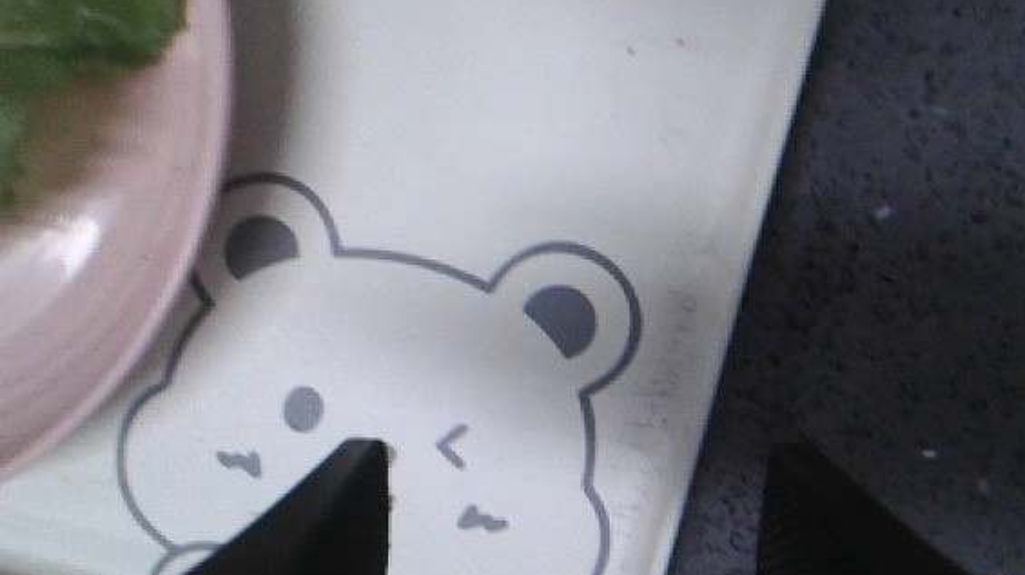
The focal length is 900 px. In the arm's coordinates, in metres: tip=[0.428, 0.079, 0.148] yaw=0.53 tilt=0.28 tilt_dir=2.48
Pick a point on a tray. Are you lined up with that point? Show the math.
Tray: at (517, 89)
Going straight down, the gripper lands at: (611, 384)
Offset right in the image ≈ -0.021 m
Offset up in the image ≈ 0.062 m
Image right, in the arm's axes = (cos(yaw), sin(yaw)) = (cos(0.53), sin(0.53)) = (0.863, 0.506)
Image up, in the arm's axes = (-sin(yaw), cos(yaw)) = (-0.506, 0.863)
Move = offset right * image right + offset up * image up = -0.021 * (0.863, 0.506) + 0.062 * (-0.506, 0.863) = (-0.049, 0.043) m
Target = tip + move = (0.428, 0.079) + (-0.049, 0.043) = (0.379, 0.122) m
Length of the move = sqrt((-0.049)^2 + 0.043^2) = 0.065 m
Lined up (within 0.02 m)? 0.065 >= 0.02, so no
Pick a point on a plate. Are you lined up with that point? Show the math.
Plate: at (122, 153)
Going straight down, the gripper lands at: (611, 384)
Offset right in the image ≈ -0.104 m
Offset up in the image ≈ 0.047 m
Image right, in the arm's axes = (cos(yaw), sin(yaw)) = (cos(0.53), sin(0.53)) = (0.863, 0.506)
Image up, in the arm's axes = (-sin(yaw), cos(yaw)) = (-0.506, 0.863)
Move = offset right * image right + offset up * image up = -0.104 * (0.863, 0.506) + 0.047 * (-0.506, 0.863) = (-0.114, -0.012) m
Target = tip + move = (0.428, 0.079) + (-0.114, -0.012) = (0.314, 0.067) m
Length of the move = sqrt((-0.114)^2 + (-0.012)^2) = 0.115 m
Lined up (within 0.02 m)? 0.115 >= 0.02, so no
